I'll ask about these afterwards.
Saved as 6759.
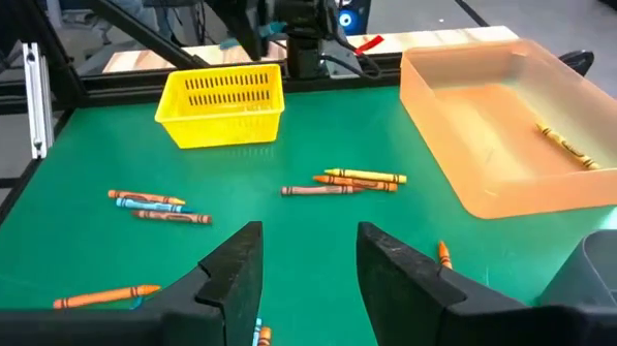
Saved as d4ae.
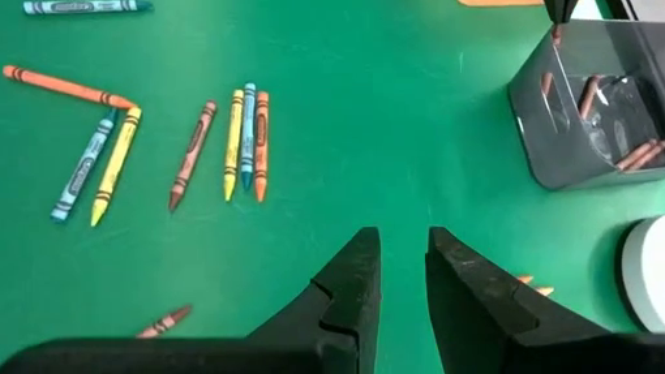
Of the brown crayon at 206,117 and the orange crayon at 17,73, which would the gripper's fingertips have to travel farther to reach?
the orange crayon

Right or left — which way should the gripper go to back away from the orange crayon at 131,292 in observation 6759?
right

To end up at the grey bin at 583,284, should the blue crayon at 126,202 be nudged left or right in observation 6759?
right

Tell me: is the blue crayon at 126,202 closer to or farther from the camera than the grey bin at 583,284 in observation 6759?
farther

